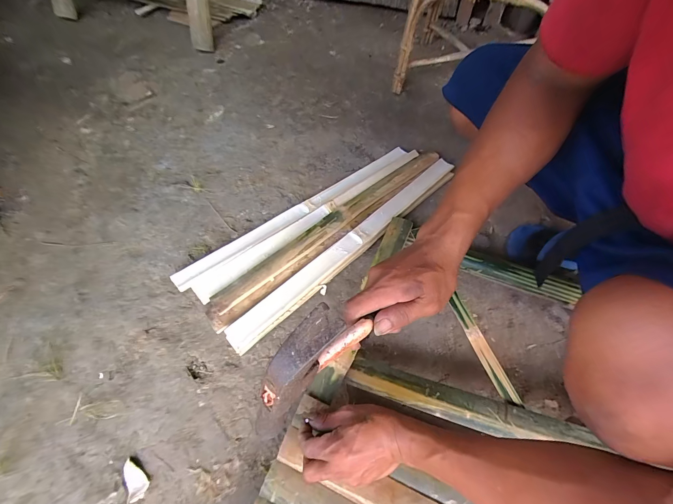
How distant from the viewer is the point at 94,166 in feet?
2.701

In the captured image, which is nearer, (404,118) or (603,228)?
(603,228)

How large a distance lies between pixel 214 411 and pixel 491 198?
49.4cm

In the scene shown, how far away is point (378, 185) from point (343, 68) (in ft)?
2.149

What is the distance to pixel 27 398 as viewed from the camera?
1.675 feet

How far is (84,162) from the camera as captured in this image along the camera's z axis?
2.756 feet

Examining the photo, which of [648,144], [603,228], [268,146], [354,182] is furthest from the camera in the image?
[268,146]

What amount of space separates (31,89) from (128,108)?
1.576 ft

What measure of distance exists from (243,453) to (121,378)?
0.254 meters

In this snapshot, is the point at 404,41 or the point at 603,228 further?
the point at 404,41

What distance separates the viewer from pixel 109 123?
920 mm

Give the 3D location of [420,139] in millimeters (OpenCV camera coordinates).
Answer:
(236, -317, 846)

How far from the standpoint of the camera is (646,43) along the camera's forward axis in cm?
20.5

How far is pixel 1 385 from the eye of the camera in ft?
1.735

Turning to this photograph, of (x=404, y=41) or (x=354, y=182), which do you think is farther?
(x=404, y=41)

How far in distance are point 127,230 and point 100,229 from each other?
9.1 centimetres

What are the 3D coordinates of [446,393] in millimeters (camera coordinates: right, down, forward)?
(157, 203, 430)

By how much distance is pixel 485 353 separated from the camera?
1.541ft

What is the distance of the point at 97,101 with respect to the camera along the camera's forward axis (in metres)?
1.035

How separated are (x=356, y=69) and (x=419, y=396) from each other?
1071mm

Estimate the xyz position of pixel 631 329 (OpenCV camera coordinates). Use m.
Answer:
(0.180, 0.047, 0.184)

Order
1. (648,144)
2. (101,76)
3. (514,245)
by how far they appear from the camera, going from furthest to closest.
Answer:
(101,76), (514,245), (648,144)

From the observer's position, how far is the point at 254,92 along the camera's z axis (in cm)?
101.3
